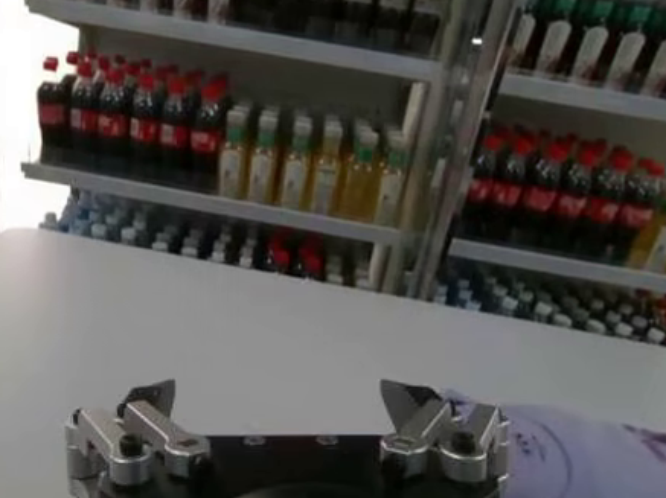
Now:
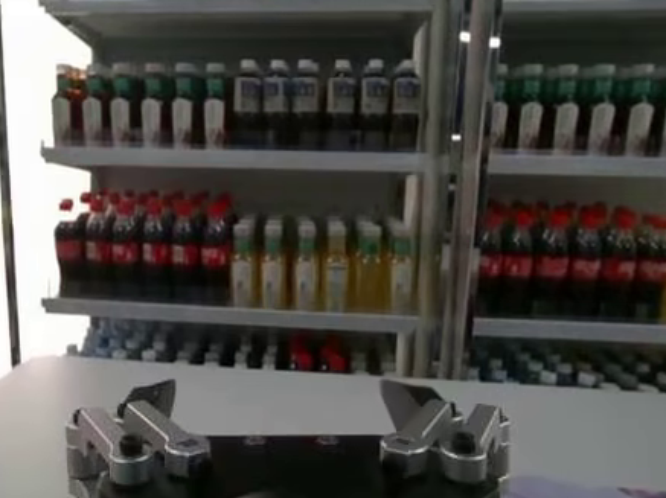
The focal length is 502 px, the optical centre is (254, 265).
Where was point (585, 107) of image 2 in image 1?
[616, 34]
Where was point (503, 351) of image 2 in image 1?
[473, 272]
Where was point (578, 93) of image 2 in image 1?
[612, 17]
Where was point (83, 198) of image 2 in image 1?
[69, 58]
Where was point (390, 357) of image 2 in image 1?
[365, 264]
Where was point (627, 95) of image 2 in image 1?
[662, 26]
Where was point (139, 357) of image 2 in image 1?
[118, 235]
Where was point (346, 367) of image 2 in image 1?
[321, 270]
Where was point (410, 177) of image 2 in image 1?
[417, 85]
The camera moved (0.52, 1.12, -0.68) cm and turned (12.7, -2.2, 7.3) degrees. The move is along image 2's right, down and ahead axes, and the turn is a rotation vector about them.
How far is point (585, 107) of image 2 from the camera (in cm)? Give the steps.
Same point in image 1: (616, 34)
Lens distortion: small
Without the rotation = (616, 34) rotated by (-12.7, 2.2, -7.3) degrees = (591, 112)
Shift in x = 591 - 585 = 6 px, too small to triangulate
Depth by eye: about 108.3 cm
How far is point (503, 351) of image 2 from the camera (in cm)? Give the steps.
Same point in image 1: (473, 272)
Lens distortion: small
Without the rotation = (473, 272) rotated by (-12.7, 2.2, -7.3) degrees = (508, 356)
Shift in x = 508 - 503 = 5 px, too small to triangulate
Depth by eye: about 131.5 cm
